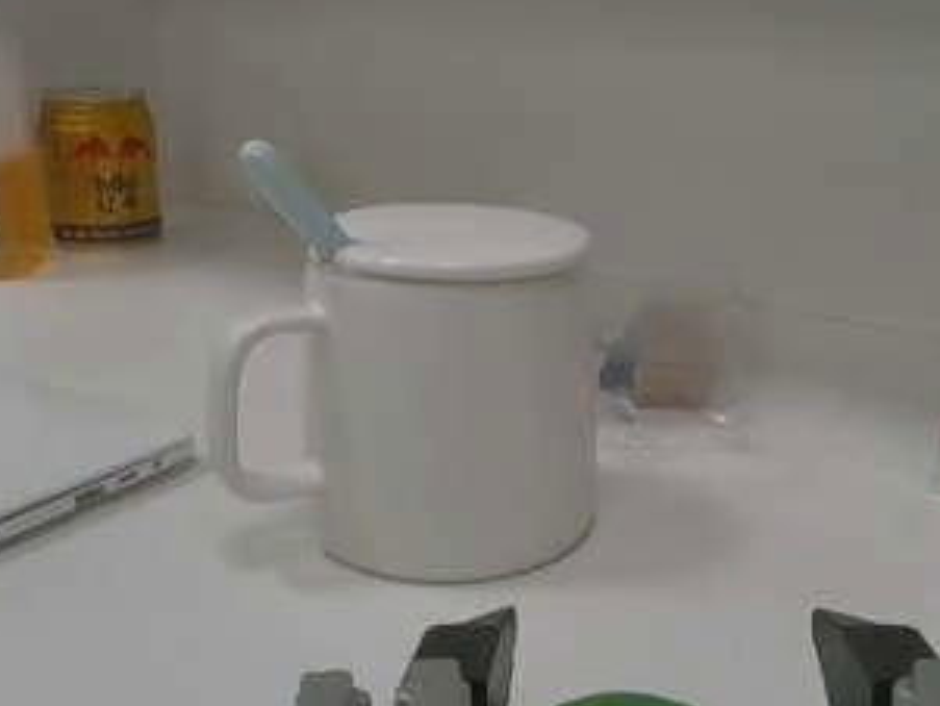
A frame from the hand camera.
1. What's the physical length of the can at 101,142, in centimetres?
8.8 centimetres
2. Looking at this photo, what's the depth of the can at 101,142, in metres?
0.700 metres
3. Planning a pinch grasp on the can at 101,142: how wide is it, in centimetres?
5.8 centimetres
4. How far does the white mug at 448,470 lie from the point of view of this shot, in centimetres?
34.6 centimetres
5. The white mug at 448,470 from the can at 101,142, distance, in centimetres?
46.0 centimetres
